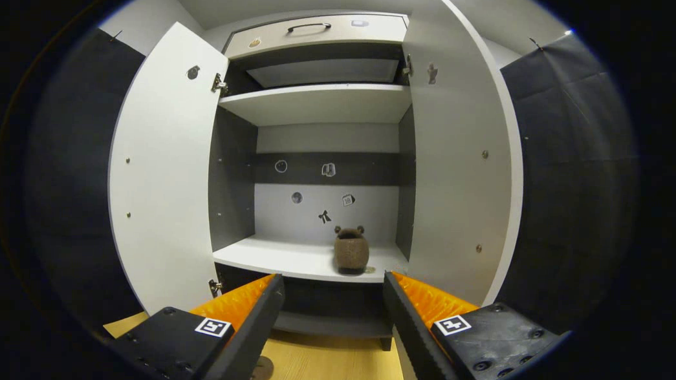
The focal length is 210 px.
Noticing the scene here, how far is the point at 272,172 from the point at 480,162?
64.8 centimetres

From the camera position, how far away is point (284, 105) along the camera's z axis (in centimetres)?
49.3

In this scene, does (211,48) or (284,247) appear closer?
(211,48)

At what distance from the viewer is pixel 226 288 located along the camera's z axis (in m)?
0.452

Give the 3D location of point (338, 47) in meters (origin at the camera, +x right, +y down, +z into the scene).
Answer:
(0.004, -0.417, 0.408)

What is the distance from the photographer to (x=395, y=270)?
42.7 cm

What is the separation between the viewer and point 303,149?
2.250 feet

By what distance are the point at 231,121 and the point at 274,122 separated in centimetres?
16.6

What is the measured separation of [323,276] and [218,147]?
44.4 cm

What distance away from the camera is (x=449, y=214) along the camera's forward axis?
23.6cm

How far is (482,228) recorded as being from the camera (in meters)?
0.156

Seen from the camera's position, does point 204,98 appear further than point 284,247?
No

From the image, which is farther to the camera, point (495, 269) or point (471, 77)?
point (471, 77)

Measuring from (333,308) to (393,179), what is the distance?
19.53 inches

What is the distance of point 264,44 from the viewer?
0.389 m

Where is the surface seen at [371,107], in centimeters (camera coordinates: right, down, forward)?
(9.4, -25.7, 51.6)

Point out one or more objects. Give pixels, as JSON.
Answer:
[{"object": "handle", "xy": [311, 27]}, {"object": "matching shoe", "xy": [262, 372]}]

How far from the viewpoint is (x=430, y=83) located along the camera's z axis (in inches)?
10.51
